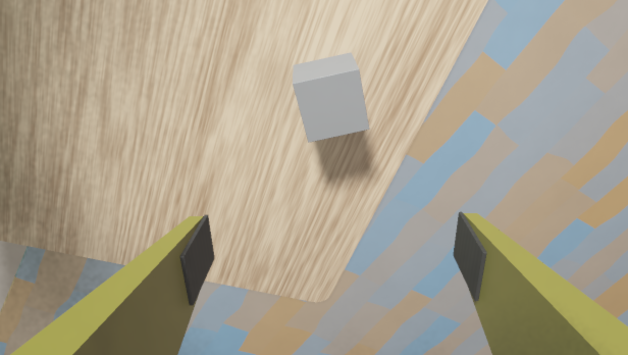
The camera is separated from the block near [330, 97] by twenty-eight centimetres.
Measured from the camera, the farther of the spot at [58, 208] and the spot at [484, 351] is the spot at [484, 351].
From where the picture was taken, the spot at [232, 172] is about thirty-seven centimetres away.
